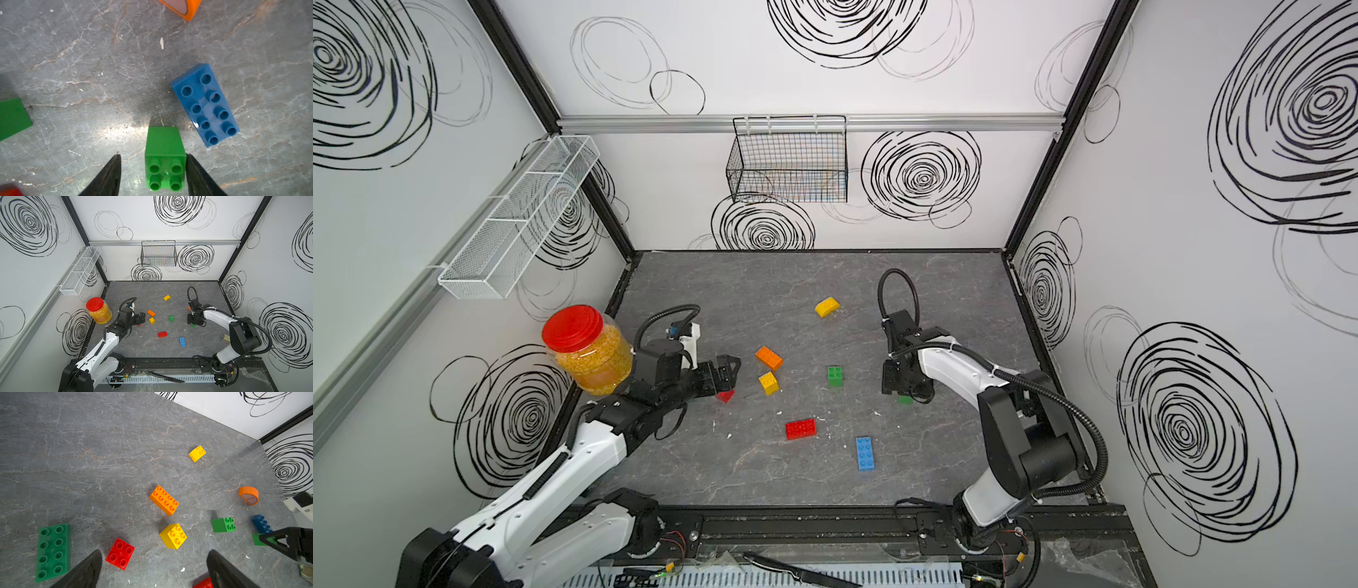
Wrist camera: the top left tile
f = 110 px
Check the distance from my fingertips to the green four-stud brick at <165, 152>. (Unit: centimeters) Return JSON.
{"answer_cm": 1.6}
